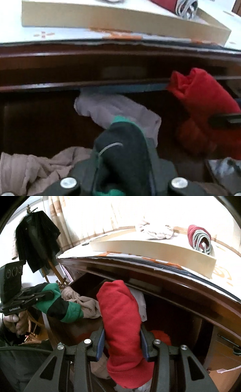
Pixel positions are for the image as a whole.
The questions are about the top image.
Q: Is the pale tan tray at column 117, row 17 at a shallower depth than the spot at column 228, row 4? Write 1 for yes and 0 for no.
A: 1
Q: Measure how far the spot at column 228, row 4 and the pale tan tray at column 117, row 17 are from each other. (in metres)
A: 1.066 metres
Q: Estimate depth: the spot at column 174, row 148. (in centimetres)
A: 31.6 centimetres
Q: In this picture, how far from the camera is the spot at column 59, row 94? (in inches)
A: 13.5 inches
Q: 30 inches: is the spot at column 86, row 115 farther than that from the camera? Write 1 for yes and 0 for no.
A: 0
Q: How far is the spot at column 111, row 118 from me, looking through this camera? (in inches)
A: 11.8 inches
